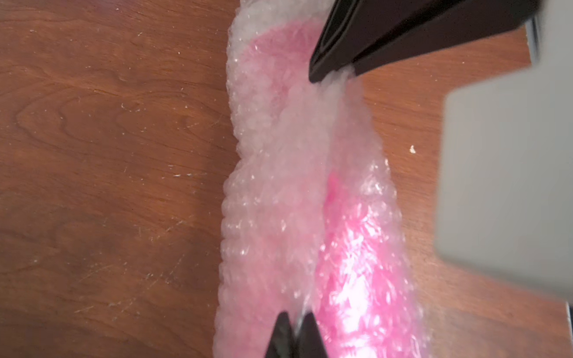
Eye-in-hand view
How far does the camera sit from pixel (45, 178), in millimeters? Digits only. 205
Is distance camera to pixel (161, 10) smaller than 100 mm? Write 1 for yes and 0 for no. 0
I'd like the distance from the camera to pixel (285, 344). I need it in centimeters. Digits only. 8.2
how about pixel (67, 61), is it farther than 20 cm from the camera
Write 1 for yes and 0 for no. 1
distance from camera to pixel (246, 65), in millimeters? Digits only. 147
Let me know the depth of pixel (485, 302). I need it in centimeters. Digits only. 18.1
